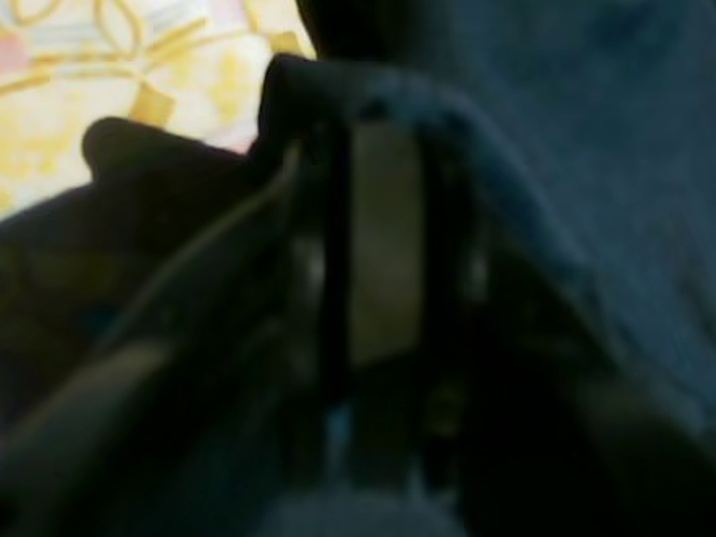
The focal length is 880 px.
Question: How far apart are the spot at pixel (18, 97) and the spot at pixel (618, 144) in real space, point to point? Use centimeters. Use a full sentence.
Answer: The vector from the spot at pixel (18, 97) to the spot at pixel (618, 144) has a length of 13.1 cm.

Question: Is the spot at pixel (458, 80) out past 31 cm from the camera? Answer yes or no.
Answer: no

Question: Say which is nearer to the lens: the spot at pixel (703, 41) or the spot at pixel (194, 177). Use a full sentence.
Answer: Checking the spot at pixel (703, 41) against the spot at pixel (194, 177), the one with less depth is the spot at pixel (194, 177).

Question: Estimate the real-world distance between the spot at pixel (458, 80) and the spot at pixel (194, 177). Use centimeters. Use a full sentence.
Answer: The real-world distance between the spot at pixel (458, 80) and the spot at pixel (194, 177) is approximately 5.4 cm.

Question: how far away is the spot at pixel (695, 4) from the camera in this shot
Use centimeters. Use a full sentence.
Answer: The z-distance from the camera to the spot at pixel (695, 4) is 20.9 cm.

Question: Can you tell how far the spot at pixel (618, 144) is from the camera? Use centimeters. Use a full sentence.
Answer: From the look of it, the spot at pixel (618, 144) is 20.4 cm from the camera.

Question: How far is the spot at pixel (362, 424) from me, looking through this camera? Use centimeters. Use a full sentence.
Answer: The camera is separated from the spot at pixel (362, 424) by 9.8 cm.

